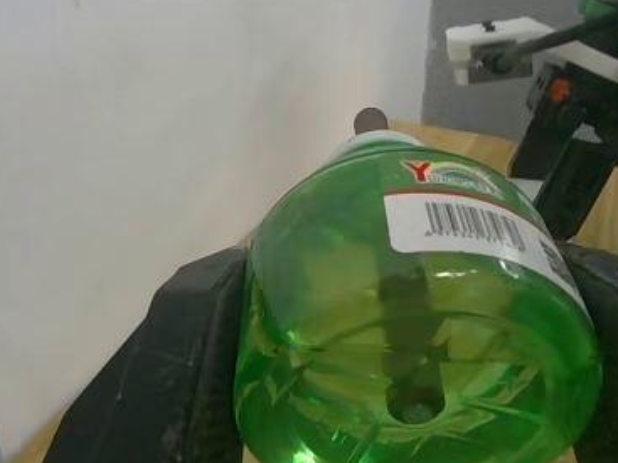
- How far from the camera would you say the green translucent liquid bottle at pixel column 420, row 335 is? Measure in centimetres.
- 7.1 cm
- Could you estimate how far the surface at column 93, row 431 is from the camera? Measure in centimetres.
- 6.3 cm
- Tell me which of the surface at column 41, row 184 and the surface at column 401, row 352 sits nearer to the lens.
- the surface at column 401, row 352
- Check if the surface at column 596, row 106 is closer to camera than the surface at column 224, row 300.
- no
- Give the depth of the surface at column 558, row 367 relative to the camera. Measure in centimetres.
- 7.4 cm
